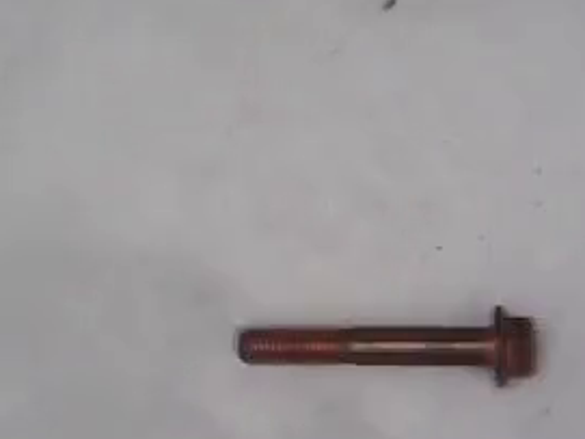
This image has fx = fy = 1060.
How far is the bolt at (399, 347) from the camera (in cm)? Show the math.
True size ≈ 7.3 cm
Edge pixels: (238, 347), (538, 347)
Apparent size = 538 - 238 = 300 px
Depth = focal length * true size / apparent size = 1060 * 7.3 / 300 = 25.8 cm
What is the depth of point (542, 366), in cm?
25.5
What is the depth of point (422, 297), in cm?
26.5
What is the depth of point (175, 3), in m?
0.30
